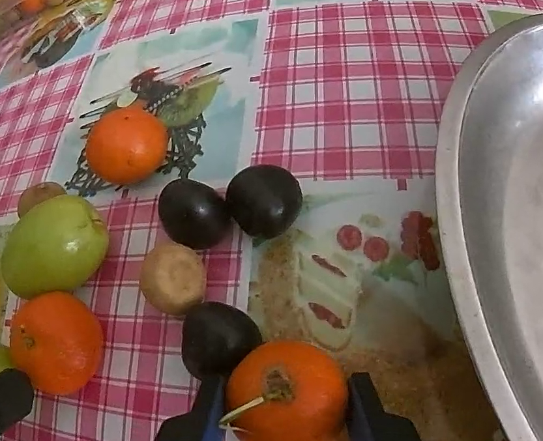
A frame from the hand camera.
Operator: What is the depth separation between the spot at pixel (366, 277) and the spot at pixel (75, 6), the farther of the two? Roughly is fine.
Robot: about 160 millimeters
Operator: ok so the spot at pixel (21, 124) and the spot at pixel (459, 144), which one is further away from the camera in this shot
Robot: the spot at pixel (21, 124)
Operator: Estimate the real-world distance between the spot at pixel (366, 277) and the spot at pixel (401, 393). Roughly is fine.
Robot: about 42 millimeters
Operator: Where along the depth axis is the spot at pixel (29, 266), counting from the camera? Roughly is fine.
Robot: about 139 millimeters
